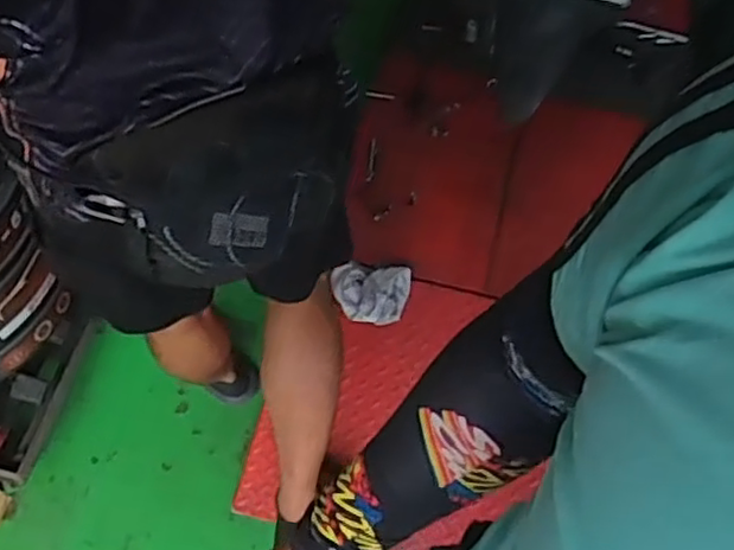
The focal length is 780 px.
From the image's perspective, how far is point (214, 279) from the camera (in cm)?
72.2

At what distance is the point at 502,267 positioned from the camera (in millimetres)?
1569

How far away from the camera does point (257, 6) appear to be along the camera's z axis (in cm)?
64.9

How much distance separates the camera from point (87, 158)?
642mm

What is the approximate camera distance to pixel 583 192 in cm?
173.1

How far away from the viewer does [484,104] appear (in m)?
1.72

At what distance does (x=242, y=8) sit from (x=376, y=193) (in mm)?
1070

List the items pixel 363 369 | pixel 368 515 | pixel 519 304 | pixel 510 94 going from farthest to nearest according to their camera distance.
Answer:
pixel 363 369, pixel 510 94, pixel 368 515, pixel 519 304

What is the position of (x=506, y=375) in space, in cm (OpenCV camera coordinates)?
(8.6, 6.2, 47.9)

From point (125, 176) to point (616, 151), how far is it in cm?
138.8

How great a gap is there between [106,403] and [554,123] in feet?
3.66

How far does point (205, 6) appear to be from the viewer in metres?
0.62

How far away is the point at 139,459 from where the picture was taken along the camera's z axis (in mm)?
1473

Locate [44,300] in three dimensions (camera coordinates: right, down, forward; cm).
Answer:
(-51.0, 4.0, 123.5)

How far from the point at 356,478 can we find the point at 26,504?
3.582 ft

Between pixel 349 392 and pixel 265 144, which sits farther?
pixel 349 392

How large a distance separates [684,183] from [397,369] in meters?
1.26

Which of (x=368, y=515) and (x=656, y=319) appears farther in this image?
(x=368, y=515)

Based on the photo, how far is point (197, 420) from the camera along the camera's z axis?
4.963 ft

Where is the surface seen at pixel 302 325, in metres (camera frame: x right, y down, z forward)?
(-0.090, 0.071, 1.097)

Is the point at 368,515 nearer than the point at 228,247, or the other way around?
the point at 368,515

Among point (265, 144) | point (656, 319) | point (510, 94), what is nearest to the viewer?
point (656, 319)

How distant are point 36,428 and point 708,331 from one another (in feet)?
4.55
